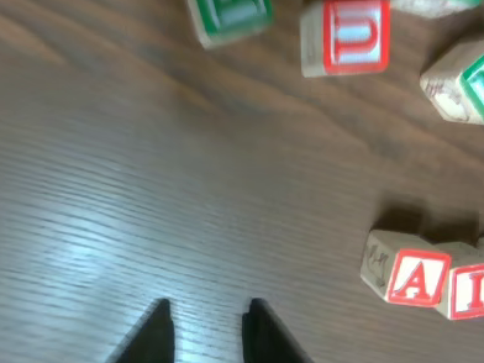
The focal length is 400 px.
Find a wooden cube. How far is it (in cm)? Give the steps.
Location: (472, 295)
Edge pixels: (471, 246), (471, 317)
Size in pixels = 317 − 246 = 71 px
Physical size ≈ 3.8 cm
Distance from the camera = focal length × physical size / size in pixels = 400 × 3.8 / 71 = 21.4 cm
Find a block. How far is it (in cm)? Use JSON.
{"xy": [478, 82], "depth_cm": 18.2}
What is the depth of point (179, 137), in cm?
20.5
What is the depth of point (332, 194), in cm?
22.0
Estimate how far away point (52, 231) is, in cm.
21.0
